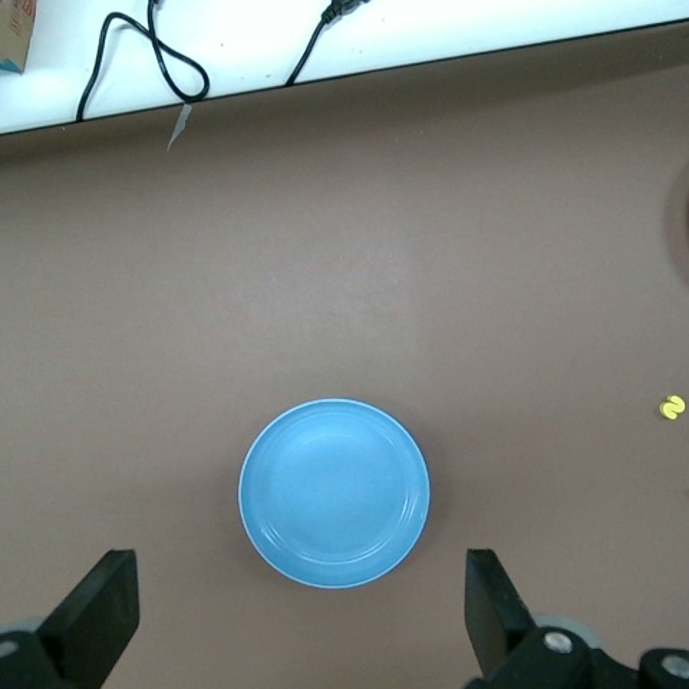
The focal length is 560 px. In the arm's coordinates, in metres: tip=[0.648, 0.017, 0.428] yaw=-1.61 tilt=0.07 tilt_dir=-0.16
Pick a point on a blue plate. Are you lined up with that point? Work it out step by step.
Blue plate: at (332, 484)
Spot straight below the gripper: (326, 404)
Offset right in the picture ≈ 0.004 m
Offset up in the picture ≈ -0.088 m
Picture right, in the arm's axes = (cos(yaw), sin(yaw)) = (cos(-1.61), sin(-1.61)) = (-0.039, -0.999)
Picture up, in the arm's axes = (-sin(yaw), cos(yaw)) = (0.999, -0.039)
Move = offset right × picture right + offset up × picture up = 0.004 × (-0.039, -0.999) + (-0.088) × (0.999, -0.039) = (-0.088, -0.001) m
Target = tip + move = (0.648, 0.017) + (-0.088, -0.001) = (0.560, 0.016) m
Distance to move = √((-0.088)² + (-0.001)²) = 0.088 m
Lined up (within 0.02 m)? 0.088 ≥ 0.02, so no
